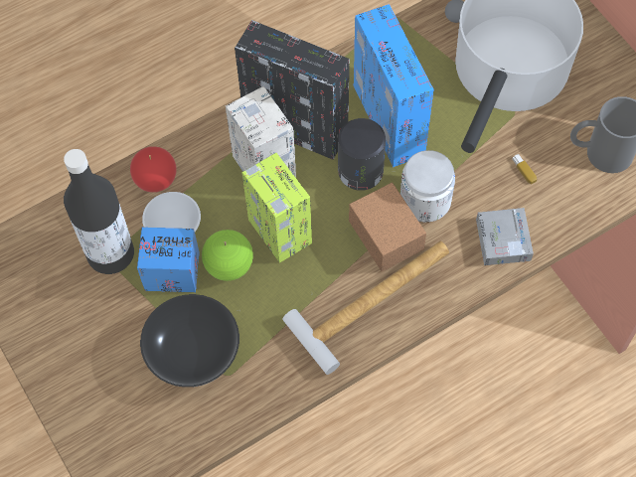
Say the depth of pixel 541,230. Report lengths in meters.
~2.00 metres
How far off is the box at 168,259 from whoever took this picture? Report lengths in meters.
~1.89 metres
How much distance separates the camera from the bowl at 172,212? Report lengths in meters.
~2.01 metres
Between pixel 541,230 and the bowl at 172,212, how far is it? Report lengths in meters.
~0.59 metres
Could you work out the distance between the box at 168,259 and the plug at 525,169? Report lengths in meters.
~0.60 metres
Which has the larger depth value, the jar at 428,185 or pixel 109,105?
pixel 109,105
